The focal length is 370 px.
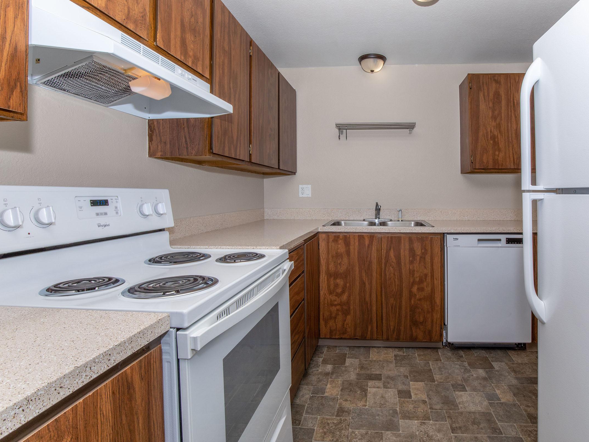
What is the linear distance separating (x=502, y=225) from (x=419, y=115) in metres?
1.18

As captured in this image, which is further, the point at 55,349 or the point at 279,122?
the point at 279,122

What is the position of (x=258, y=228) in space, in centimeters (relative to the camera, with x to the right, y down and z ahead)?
(-24, 5, 251)

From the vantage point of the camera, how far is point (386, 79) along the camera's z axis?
3.20 meters

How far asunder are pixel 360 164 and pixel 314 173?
41 centimetres

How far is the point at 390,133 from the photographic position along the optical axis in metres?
3.23

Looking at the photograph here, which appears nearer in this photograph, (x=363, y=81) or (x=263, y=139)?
(x=263, y=139)

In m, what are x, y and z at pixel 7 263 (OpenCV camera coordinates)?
(-0.73, 0.11, 0.97)

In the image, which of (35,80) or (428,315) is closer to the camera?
(35,80)

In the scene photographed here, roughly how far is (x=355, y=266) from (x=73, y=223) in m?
1.86

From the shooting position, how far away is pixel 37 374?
49 cm

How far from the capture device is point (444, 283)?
2.54 m

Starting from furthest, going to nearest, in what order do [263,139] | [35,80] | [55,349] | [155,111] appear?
[263,139], [155,111], [35,80], [55,349]

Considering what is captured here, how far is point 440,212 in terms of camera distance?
10.4 ft

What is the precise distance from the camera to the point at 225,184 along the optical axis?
8.57 ft

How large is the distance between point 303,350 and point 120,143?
1.44 m

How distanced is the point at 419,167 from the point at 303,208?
1074 millimetres

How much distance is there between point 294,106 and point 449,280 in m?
1.89

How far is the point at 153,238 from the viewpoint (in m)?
1.55

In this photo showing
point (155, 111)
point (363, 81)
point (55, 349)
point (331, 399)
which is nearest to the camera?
point (55, 349)

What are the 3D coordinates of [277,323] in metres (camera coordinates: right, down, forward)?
(-0.06, 0.39, 1.41)

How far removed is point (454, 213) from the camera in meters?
3.16

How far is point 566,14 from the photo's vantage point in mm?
987
